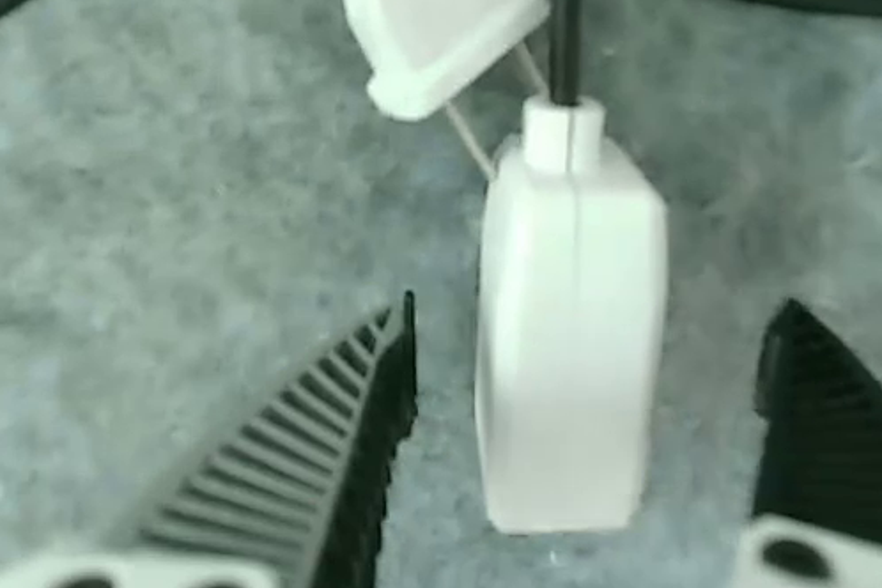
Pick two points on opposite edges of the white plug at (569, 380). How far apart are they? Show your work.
Physical span ≈ 5.7 cm
Opposite edges: (564, 530), (579, 107)
Span in pixels = √((579 − 564)² + (530 − 107)²) = 423 px
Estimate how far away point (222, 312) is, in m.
0.126
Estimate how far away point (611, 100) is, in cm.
11.6
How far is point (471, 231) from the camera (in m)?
0.122
